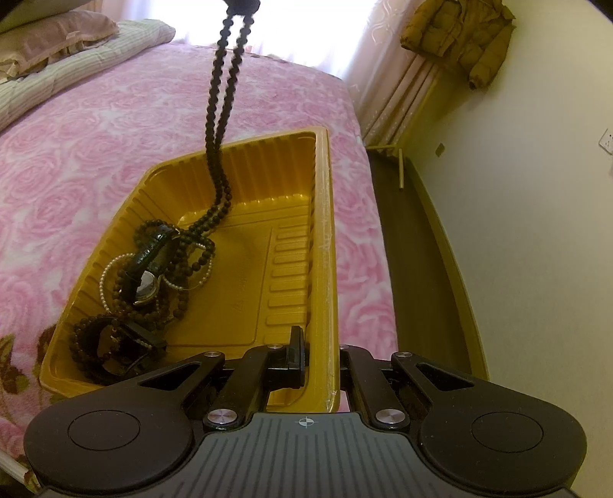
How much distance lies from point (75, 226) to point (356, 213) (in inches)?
15.37

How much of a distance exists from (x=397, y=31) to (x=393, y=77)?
0.33 m

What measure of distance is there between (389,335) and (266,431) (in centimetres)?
27.9

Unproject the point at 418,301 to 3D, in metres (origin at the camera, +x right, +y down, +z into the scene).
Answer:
(0.510, 0.170, 1.229)

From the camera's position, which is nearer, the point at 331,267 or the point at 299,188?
the point at 331,267

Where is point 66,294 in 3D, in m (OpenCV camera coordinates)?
(-0.232, 0.029, 0.204)

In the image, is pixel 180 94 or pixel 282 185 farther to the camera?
pixel 180 94

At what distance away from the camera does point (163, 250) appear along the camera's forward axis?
0.20 meters

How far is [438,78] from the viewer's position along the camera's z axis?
1381 millimetres

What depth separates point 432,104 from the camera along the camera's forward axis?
5.174 feet

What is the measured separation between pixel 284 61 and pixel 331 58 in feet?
2.16

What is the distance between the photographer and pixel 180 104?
0.53 m

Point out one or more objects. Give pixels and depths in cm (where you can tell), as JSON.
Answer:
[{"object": "ribbed yellow plastic tray", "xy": [324, 229], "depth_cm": 14.1}, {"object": "rose-textured pink bedspread", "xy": [95, 126], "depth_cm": 38.7}, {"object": "dark beaded necklace", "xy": [222, 114]}]

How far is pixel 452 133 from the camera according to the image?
5.035 feet

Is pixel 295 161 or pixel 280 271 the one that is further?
pixel 295 161

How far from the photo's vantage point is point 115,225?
0.650 feet

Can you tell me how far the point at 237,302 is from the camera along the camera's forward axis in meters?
0.19

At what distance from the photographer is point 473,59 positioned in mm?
1098
